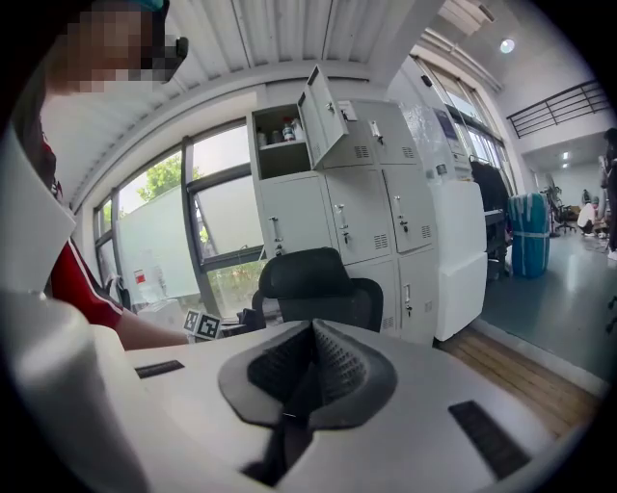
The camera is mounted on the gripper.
Looking at this photo, is the point at [320, 210] farther from the camera than the point at [214, 211]? Answer yes or no.
=> No
is the point at [209, 237] nearer to camera compared to the point at [260, 185]
Answer yes or no.
=> No
Which one's nearer, the point at [437, 212] or the point at [201, 237]?
=> point at [437, 212]
What's the camera's distance to the point at [182, 288]? (Unit: metres) Round it. Number only.
=> 1.3
I need the actual distance from the point at [437, 212] to the point at [209, 237], not the on-screen one. (Unit: metres) Round it. Number only.
=> 1.9
